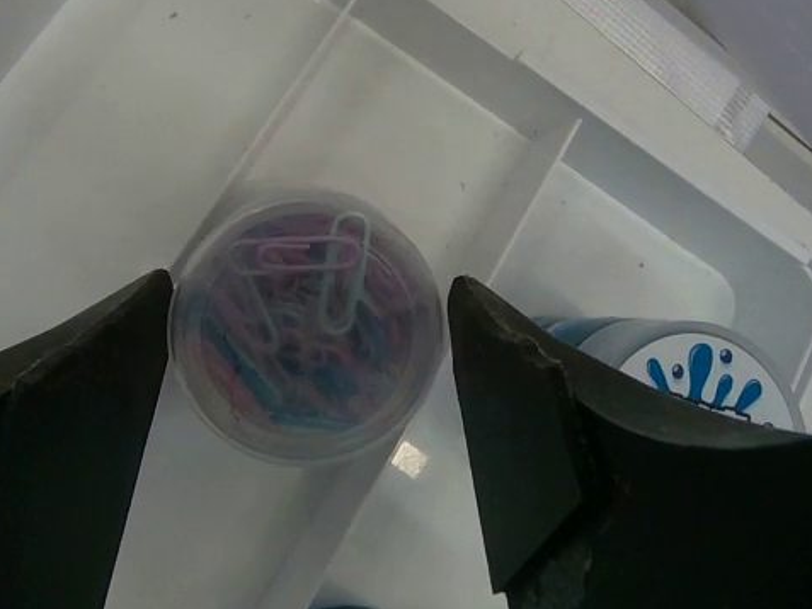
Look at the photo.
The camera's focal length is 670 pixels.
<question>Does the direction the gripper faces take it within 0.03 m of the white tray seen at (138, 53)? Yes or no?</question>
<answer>No.</answer>
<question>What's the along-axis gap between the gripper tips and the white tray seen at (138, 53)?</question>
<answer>About 3.8 in, forward only.</answer>
